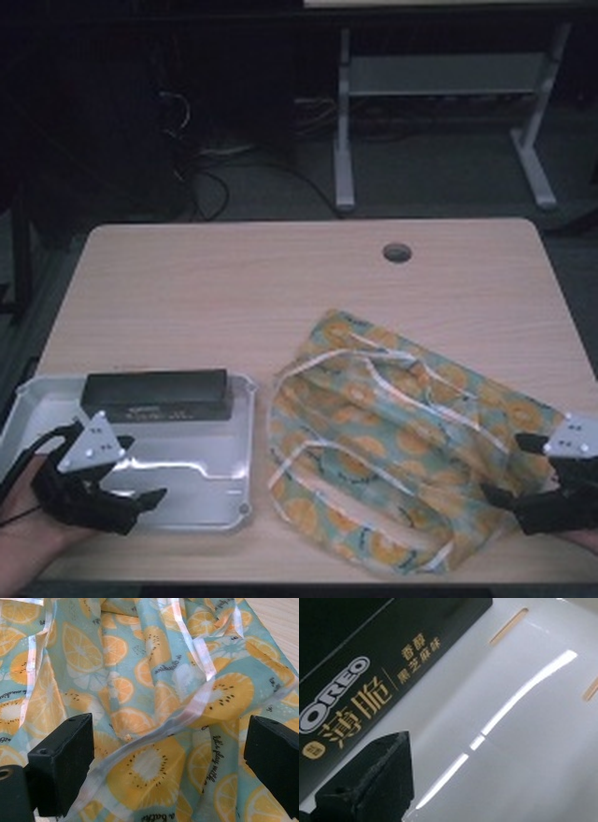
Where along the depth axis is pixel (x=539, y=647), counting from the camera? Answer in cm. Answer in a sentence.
The scene depth at pixel (x=539, y=647) is 17.9 centimeters.

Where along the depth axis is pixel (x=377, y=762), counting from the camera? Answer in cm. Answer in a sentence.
The scene depth at pixel (x=377, y=762) is 8.1 centimeters.

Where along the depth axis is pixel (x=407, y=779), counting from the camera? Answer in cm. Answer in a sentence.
The scene depth at pixel (x=407, y=779) is 9.4 centimeters.

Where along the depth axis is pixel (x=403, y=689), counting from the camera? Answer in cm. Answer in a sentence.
The scene depth at pixel (x=403, y=689) is 18.0 centimeters.

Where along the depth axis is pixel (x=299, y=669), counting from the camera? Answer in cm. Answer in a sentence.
The scene depth at pixel (x=299, y=669) is 13.8 centimeters.

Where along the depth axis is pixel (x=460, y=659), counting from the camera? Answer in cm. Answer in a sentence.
The scene depth at pixel (x=460, y=659) is 18.8 centimeters.

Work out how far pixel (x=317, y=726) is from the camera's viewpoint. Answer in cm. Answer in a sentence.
Seen from the camera, pixel (x=317, y=726) lies at a depth of 15.1 centimeters.

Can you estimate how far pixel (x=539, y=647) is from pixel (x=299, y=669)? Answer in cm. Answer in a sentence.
Between pixel (x=299, y=669) and pixel (x=539, y=647), the distance is 12.0 centimeters.

